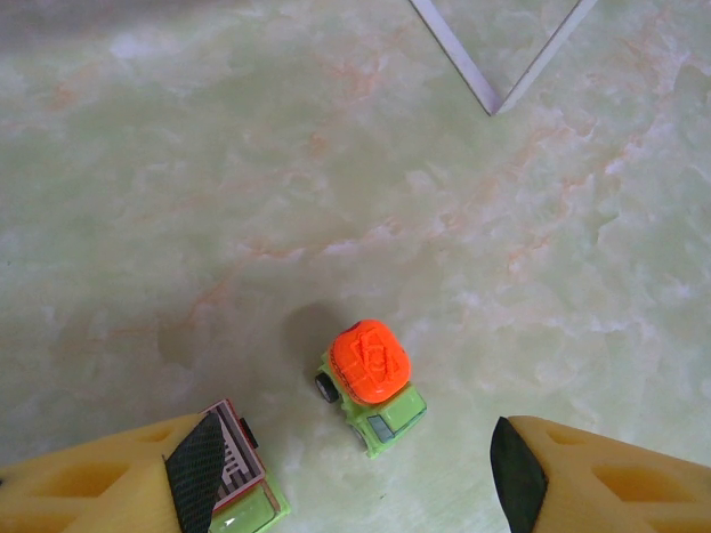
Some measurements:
**The surface at (637, 128) or the surface at (491, 364), which one's closer? Format: JSON**
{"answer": "surface at (491, 364)"}

**The table @ (217, 167) further away than the surface at (388, 73)? Format: JSON**
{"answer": false}

**Where along the depth axis is the surface at (407, 128), counting from the camera, in metres? Format: JSON**
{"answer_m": 0.25}

**I'd like the distance from the camera to the surface at (425, 74). In metres, please. Format: JSON**
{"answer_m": 0.26}

**What distance is the surface at (538, 108) from the camera at, in metres? Format: JSON**
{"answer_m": 0.27}

**How much distance lies between the table @ (217, 167) and the surface at (407, 128), point to point, in metres? Format: JSON**
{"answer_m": 0.10}

